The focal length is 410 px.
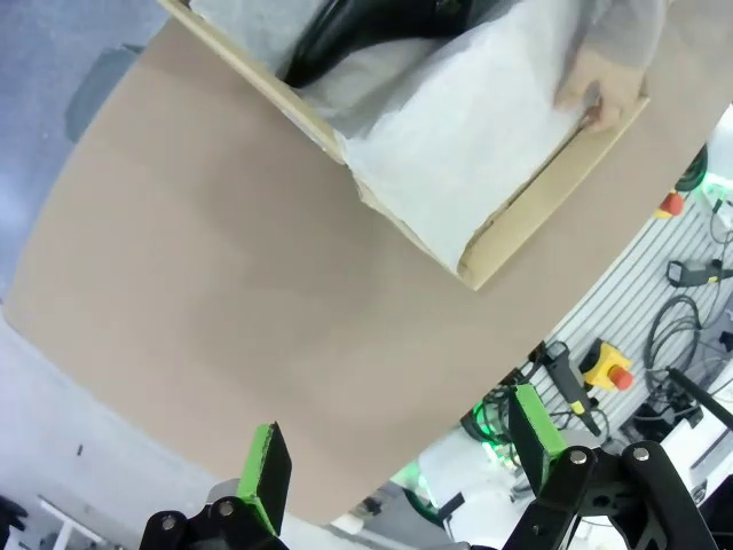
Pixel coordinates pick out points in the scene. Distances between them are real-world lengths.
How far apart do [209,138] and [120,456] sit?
158.0 centimetres

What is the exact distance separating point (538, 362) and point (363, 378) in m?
0.351

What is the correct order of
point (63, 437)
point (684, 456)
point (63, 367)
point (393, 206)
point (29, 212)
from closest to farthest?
1. point (393, 206)
2. point (63, 367)
3. point (684, 456)
4. point (29, 212)
5. point (63, 437)

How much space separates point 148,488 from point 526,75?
6.276 ft

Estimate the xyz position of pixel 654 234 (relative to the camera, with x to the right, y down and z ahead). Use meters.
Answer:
(0.526, -0.118, 0.654)

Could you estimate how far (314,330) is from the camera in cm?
47.9

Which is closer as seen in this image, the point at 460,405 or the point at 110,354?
the point at 110,354

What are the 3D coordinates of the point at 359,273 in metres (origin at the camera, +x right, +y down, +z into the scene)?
(-0.018, -0.026, 0.460)

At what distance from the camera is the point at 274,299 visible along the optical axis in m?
0.456

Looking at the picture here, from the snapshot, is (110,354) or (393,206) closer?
(393,206)

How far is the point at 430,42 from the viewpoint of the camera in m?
0.327

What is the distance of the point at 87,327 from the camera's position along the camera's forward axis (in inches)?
16.87

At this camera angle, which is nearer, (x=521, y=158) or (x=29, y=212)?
(x=521, y=158)

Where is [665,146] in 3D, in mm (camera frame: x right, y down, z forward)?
(410, -213, 457)

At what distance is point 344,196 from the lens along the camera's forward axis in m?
0.424

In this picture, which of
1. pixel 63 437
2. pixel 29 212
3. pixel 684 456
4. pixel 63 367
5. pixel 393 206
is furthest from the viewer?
pixel 63 437

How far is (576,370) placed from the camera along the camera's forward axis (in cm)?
69.4

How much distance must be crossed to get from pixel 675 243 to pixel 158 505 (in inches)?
81.29

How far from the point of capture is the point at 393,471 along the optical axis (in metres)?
0.587

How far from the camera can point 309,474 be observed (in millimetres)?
567

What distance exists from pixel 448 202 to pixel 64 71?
1.355 meters

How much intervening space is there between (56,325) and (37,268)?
0.079 m

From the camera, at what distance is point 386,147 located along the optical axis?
0.308 meters
